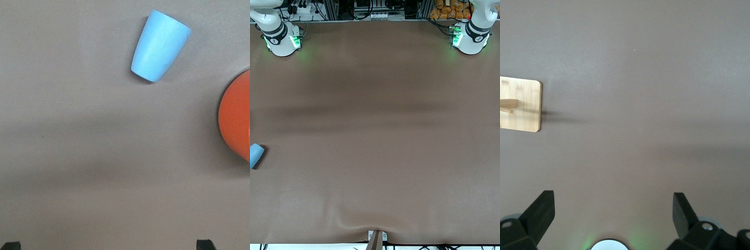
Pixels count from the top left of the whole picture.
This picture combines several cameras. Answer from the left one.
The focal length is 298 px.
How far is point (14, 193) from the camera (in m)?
0.627
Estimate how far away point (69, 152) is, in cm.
60.2
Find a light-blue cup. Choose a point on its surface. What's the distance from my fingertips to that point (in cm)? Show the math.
Where the fingertips would meet: at (109, 244), depth ≈ 16.4 cm
Light-blue cup: at (160, 47), depth ≈ 49.3 cm
Ahead = object depth − fingertip depth = 49.3 − 16.4 = 32.9 cm
Right of the fingertips ≈ 6.3 cm
Down from the fingertips ≈ -20.9 cm
Straight-line distance = √(ahead² + right² + down²) = √(32.9² + 6.3² + (-20.9)²) = 39.5 cm
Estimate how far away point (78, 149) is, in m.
0.599
